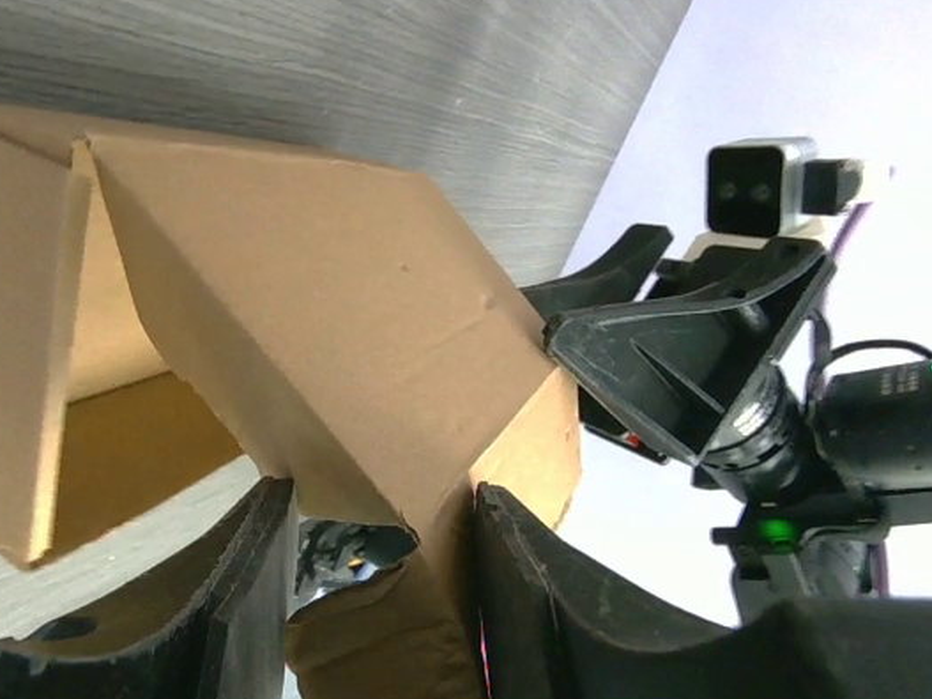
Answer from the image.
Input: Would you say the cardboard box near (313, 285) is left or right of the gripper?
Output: left
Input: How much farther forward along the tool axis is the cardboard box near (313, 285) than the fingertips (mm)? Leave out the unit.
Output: 45
